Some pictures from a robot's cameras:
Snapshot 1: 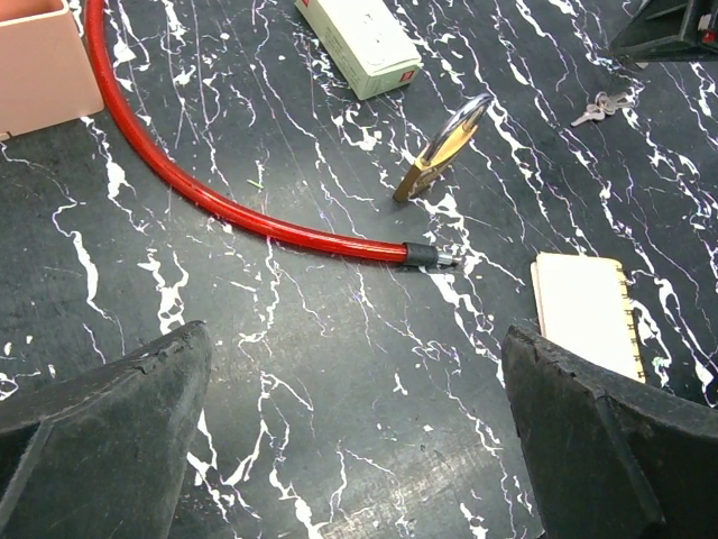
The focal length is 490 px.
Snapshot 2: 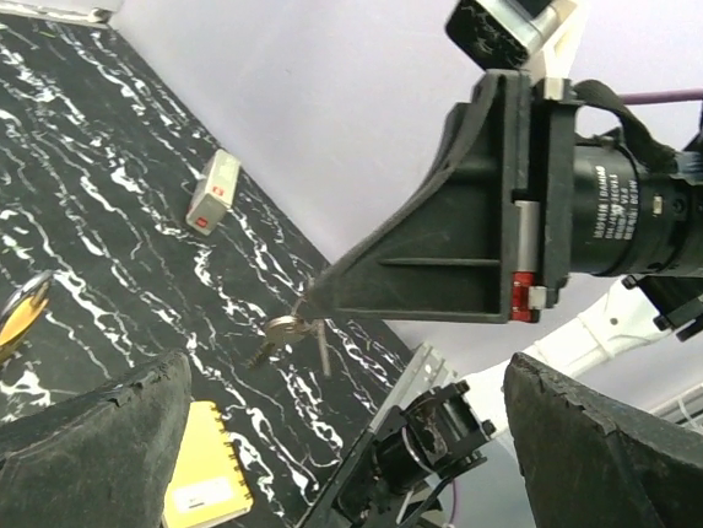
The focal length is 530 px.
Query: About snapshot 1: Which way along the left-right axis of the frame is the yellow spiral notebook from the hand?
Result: Right
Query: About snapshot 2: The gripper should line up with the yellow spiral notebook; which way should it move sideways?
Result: Left
